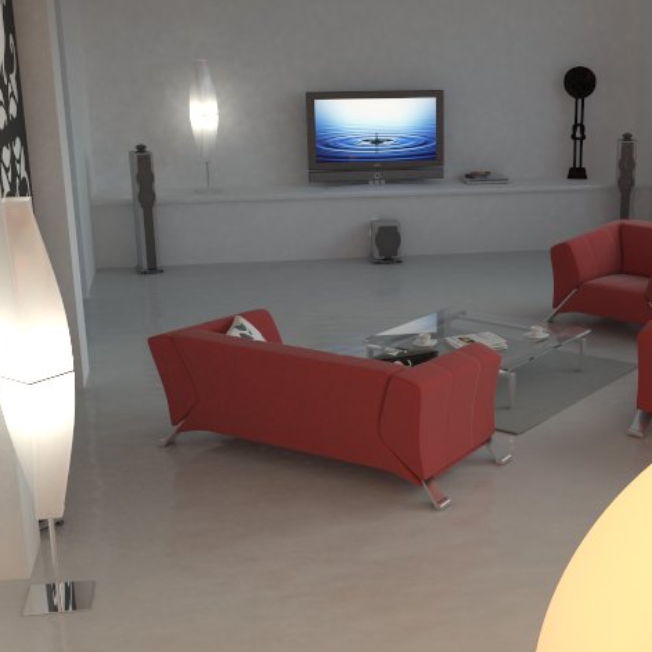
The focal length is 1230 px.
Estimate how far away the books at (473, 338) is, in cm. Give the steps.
Endpoints: (445, 339), (506, 342)
Physical span ≈ 40.7 cm
Apparent span = √((506 − 445)² + (342 − 339)²) = 61 px
Distance = focal length × physical span / apparent span = 1230 × 40.7 / 61 = 820.7 cm
